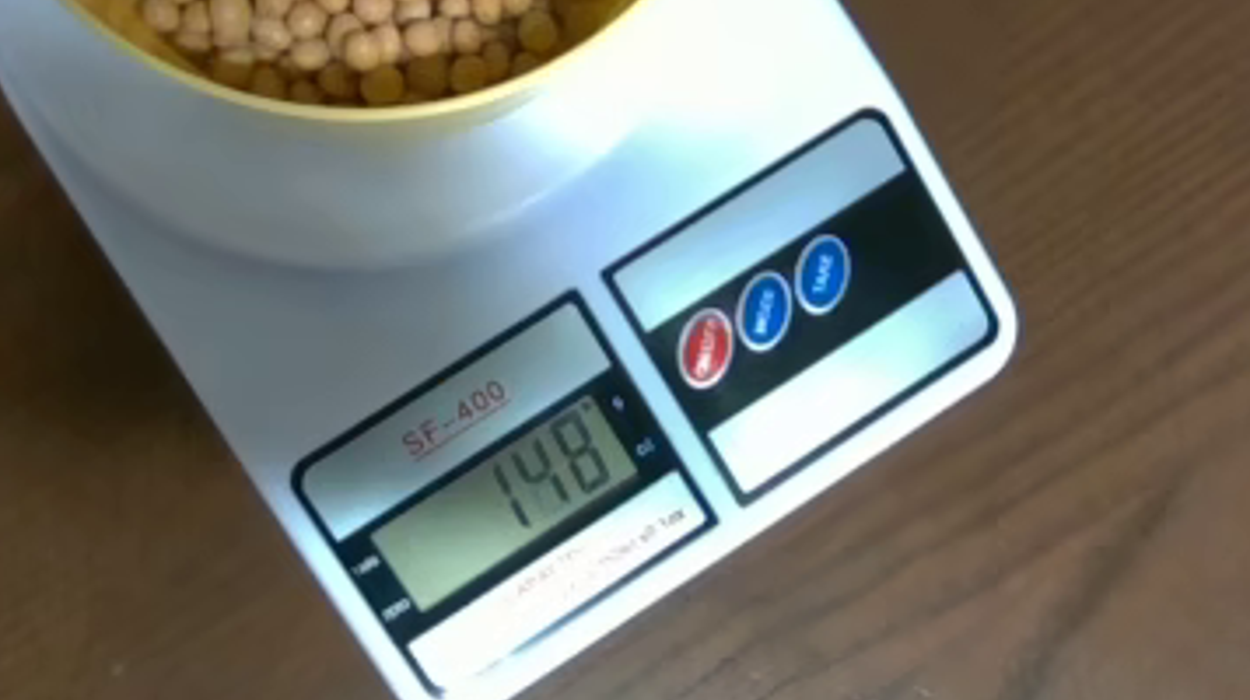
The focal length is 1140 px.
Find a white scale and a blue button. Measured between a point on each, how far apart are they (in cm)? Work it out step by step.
White scale: pixel (530, 414), depth ~ 22.3 cm
Blue button: pixel (824, 260), depth ~ 23.0 cm
Offset in the image plane ~ 6.7 cm
Depth offset = 23.0 - 22.3 = 0.7 cm
Distance = sqrt(offset in the image plane**2 + depth offset**2) = sqrt(6.7**2 + 0.7**2) = 6.7 cm
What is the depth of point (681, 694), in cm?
24.4
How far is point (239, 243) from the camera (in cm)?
20.8
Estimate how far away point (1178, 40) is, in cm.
25.8
